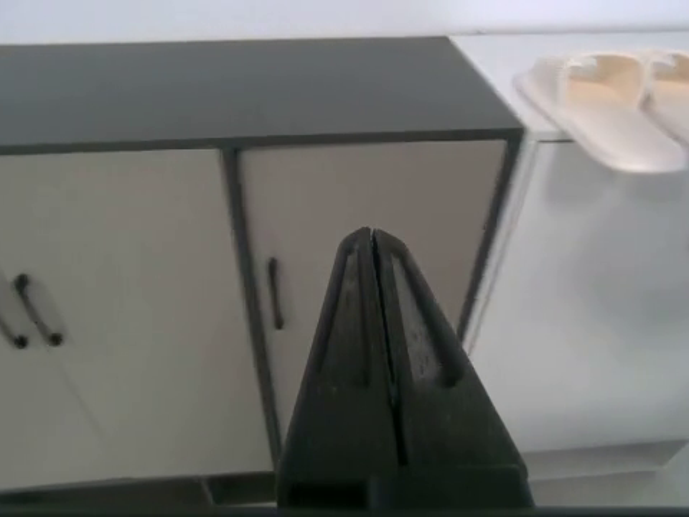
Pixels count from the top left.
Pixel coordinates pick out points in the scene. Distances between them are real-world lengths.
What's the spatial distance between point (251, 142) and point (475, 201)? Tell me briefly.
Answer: Close to 6.8 cm.
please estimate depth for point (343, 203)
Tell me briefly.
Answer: Roughly 14.2 cm from the viewpoint.
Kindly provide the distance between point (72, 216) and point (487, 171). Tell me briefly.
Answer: It comes to 12.1 cm.
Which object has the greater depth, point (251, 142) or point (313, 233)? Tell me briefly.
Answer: Probably point (313, 233).
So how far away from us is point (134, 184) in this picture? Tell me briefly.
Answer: Estimated at 13.1 cm.
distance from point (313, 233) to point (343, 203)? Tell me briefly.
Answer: About 1.5 cm.
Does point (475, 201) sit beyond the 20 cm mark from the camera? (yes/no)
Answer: No.
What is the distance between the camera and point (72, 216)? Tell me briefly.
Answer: It's 13.6 cm away.
